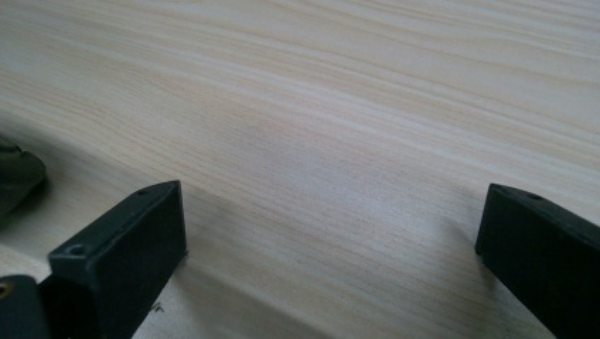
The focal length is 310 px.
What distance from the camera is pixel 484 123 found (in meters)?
0.12

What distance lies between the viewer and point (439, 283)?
0.09m

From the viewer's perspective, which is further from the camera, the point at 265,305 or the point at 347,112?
the point at 347,112

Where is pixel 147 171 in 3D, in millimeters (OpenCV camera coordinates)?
(-54, 1, 110)

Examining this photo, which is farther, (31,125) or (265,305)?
(31,125)

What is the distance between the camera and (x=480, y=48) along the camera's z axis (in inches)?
5.43

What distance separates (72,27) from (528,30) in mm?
215

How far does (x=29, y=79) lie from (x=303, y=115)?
11.8 centimetres

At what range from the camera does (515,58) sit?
0.443ft

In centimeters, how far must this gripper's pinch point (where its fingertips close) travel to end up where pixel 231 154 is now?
3.6

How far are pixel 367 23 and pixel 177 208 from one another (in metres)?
0.12

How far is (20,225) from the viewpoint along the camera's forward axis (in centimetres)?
10.2

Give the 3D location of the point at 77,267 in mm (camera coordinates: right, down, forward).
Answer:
(-36, 16, 49)

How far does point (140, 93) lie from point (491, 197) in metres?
0.13

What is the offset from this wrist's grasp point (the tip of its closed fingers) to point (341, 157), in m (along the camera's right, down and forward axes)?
(0.007, -0.011, 0.000)

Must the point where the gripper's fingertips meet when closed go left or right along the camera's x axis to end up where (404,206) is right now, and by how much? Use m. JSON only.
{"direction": "right", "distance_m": 0.027}

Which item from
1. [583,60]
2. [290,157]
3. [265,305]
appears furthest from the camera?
[583,60]

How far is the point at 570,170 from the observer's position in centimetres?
11.0

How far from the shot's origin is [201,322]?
8.9 cm

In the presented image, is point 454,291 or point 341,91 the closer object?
point 454,291

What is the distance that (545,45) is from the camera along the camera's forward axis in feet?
0.46

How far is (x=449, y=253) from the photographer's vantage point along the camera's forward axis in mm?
97

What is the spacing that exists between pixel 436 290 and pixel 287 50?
11.1 cm

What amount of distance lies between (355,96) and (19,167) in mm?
119

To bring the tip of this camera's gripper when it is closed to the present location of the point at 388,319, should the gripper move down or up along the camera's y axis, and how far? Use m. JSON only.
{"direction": "down", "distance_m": 0.037}

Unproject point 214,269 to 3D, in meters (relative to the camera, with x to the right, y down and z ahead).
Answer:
(-0.026, 0.031, 0.095)

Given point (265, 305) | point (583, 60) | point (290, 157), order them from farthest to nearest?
1. point (583, 60)
2. point (290, 157)
3. point (265, 305)
